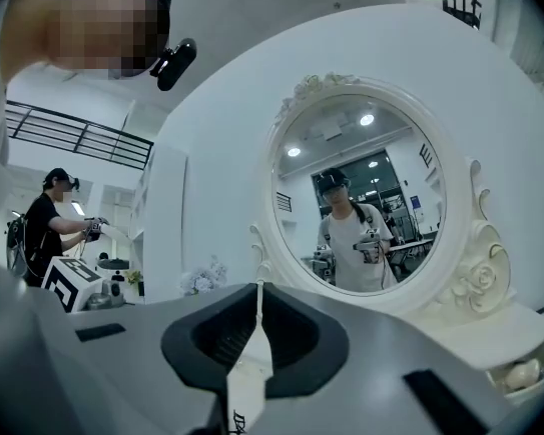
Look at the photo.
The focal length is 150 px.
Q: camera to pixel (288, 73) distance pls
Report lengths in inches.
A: 20.1 inches
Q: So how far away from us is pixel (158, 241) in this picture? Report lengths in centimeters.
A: 76.8 centimeters
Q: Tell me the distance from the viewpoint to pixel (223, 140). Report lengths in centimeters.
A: 72.5 centimeters
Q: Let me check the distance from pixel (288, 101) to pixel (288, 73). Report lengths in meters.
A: 0.263 meters
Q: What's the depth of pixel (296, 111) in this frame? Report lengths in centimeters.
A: 43.6 centimeters
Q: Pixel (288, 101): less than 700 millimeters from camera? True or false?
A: True
